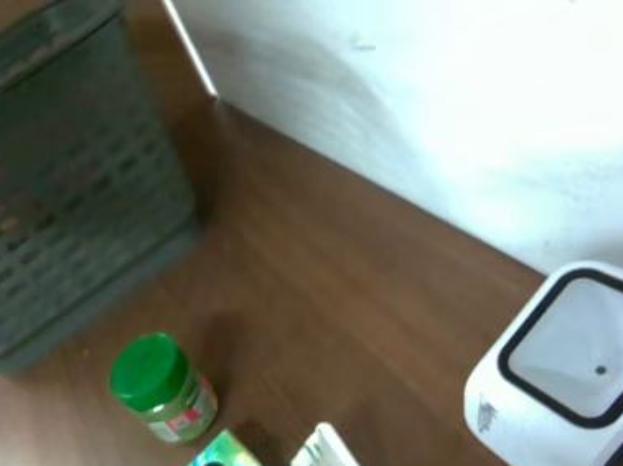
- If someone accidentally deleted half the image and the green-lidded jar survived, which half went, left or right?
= right
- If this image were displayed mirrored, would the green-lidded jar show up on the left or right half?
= right
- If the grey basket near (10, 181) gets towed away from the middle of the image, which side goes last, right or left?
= right
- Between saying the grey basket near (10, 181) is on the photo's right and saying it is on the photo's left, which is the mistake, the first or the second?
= the first
